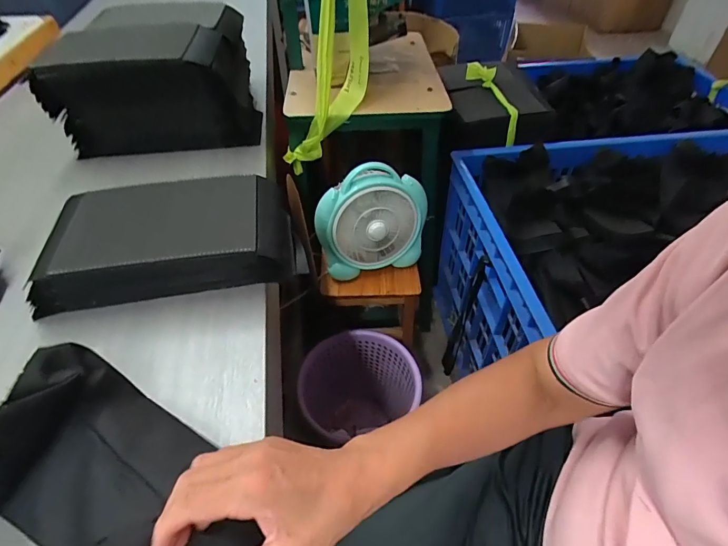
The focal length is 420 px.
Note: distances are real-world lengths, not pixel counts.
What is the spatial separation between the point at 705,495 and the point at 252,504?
0.260 meters

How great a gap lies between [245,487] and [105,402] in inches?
6.93

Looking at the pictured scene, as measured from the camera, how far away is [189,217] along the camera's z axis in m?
0.533

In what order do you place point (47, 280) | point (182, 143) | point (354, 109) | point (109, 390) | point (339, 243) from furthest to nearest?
point (339, 243), point (354, 109), point (182, 143), point (47, 280), point (109, 390)

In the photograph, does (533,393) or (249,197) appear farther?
(249,197)

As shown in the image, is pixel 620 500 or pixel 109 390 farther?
pixel 109 390

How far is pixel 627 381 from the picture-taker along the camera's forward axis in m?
0.309

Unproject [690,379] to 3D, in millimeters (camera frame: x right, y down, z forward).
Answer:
(191, 62, 243)

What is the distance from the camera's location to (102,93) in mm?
619

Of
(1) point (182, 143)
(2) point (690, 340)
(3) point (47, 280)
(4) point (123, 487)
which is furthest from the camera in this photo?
(1) point (182, 143)

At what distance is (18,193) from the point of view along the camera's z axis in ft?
2.258

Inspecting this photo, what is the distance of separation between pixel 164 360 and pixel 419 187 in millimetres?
589

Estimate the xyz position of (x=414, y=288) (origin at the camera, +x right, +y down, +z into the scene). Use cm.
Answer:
(11.2, 3.4, 91.6)

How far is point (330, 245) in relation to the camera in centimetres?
86.6

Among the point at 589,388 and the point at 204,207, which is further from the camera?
the point at 204,207

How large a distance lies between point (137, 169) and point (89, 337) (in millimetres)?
335

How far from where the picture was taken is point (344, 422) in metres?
1.129

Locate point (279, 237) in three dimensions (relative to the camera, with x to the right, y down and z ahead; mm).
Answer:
(-106, -44, 521)

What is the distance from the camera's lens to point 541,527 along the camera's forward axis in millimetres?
393

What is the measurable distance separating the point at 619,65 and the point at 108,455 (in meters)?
1.819

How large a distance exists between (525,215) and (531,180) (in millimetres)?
104

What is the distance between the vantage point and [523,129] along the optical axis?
1.042 m

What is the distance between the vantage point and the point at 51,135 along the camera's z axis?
674 millimetres
